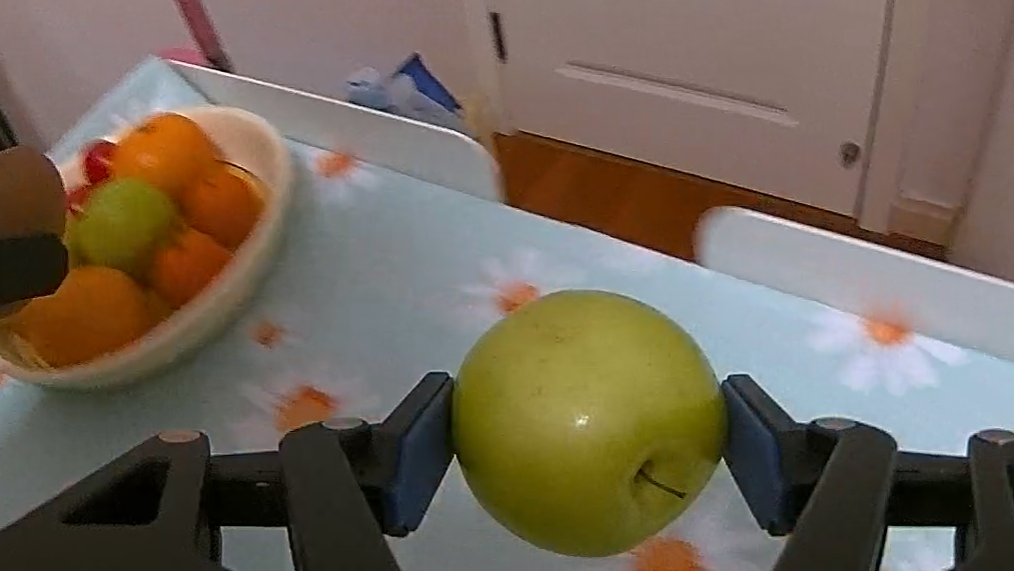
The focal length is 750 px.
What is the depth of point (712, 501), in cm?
24.0
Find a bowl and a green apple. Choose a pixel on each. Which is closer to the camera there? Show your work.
Bowl: pixel (242, 136), depth ≈ 38.6 cm
Green apple: pixel (585, 407), depth ≈ 11.5 cm
Compare the depths: 11.5 < 38.6
Answer: green apple
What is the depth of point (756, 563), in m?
0.221
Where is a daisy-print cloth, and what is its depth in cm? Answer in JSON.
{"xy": [392, 271], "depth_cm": 33.5}
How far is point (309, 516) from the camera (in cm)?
7.2
